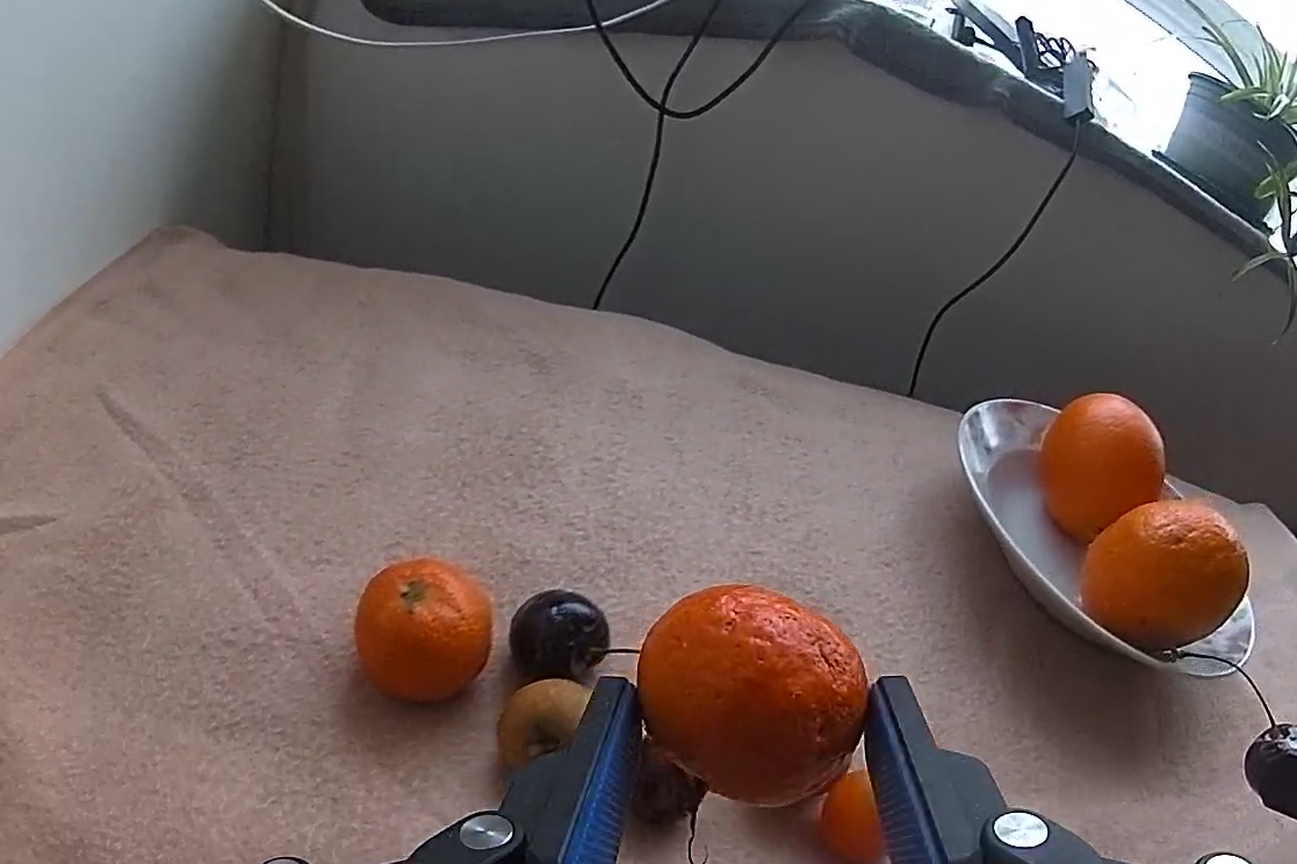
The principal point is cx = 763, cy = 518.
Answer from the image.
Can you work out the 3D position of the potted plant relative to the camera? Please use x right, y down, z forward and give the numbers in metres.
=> (0.465, -0.333, 0.477)
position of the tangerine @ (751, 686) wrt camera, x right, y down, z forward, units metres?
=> (0.000, 0.026, 0.102)
